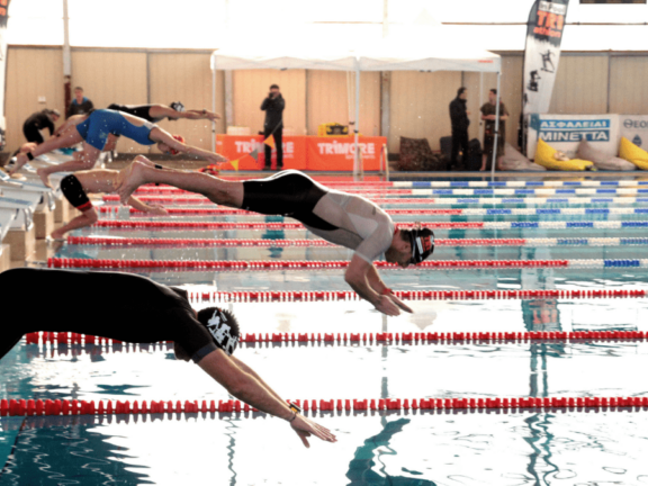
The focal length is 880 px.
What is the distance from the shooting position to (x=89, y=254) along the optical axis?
28.1 ft

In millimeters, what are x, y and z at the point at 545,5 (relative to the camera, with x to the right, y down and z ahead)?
(5315, -5721, 21126)

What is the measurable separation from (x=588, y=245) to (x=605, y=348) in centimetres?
462

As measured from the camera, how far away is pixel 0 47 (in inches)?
575

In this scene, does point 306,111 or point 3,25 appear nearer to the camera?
point 3,25

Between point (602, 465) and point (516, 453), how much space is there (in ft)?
1.17

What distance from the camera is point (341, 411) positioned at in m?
4.40

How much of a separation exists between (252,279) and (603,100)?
18.7 m

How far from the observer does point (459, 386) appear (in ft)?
15.7

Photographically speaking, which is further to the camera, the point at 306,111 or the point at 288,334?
the point at 306,111

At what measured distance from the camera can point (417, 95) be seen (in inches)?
920

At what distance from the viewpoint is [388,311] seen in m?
4.67

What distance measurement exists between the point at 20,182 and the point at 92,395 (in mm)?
4724

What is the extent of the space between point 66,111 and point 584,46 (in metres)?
13.8

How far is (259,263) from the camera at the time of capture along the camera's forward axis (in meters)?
8.42

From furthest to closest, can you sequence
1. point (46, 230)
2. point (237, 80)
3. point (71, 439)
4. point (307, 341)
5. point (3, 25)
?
point (237, 80), point (3, 25), point (46, 230), point (307, 341), point (71, 439)

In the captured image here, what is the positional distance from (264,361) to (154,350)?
72 centimetres

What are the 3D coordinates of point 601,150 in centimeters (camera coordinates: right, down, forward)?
(677, -226, 2145)

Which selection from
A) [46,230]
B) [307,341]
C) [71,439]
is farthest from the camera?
[46,230]

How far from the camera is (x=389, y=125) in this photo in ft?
77.1

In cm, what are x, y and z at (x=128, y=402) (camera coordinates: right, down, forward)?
(-97, 79, 436)

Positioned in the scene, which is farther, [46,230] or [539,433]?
[46,230]

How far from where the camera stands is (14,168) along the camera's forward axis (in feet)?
30.7
